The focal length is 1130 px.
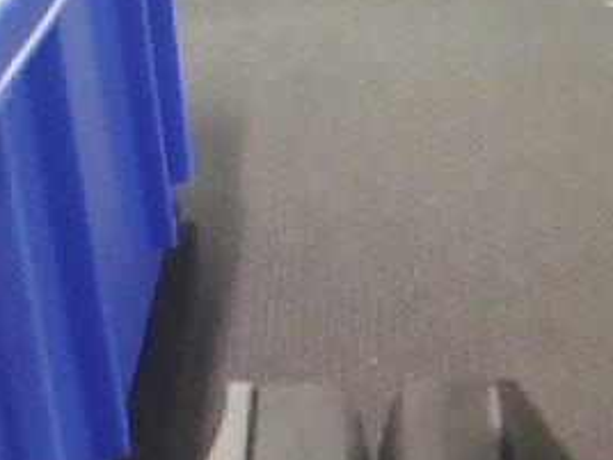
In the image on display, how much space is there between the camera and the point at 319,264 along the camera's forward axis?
47.6 cm

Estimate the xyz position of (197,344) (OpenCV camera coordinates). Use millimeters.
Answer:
(-40, 43, 430)

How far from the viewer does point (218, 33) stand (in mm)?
800

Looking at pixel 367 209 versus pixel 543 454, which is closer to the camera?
pixel 543 454

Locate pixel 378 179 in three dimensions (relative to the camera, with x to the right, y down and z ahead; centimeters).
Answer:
(3.5, -2.4, 54.5)

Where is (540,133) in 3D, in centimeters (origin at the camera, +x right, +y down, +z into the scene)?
(12.1, -4.9, 57.7)

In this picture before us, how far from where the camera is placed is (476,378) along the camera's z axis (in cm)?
39.0

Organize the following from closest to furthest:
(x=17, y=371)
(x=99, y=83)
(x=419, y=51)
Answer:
(x=17, y=371)
(x=99, y=83)
(x=419, y=51)

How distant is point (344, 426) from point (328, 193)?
43.8 cm

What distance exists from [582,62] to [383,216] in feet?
0.737

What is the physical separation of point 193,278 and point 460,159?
6.23 inches

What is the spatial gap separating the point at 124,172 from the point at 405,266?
0.445 feet

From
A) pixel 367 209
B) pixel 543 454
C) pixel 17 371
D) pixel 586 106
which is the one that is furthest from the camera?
pixel 586 106

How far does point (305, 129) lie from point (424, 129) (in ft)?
0.216

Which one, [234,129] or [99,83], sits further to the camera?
[234,129]

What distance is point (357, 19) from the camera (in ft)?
2.607

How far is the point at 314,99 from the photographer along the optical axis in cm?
65.6

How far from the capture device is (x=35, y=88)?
26.4 centimetres

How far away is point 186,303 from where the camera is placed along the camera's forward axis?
1.504ft

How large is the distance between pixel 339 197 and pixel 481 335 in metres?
0.138

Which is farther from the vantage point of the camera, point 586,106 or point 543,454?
point 586,106

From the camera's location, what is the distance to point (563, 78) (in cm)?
64.6

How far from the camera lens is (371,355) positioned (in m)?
0.409
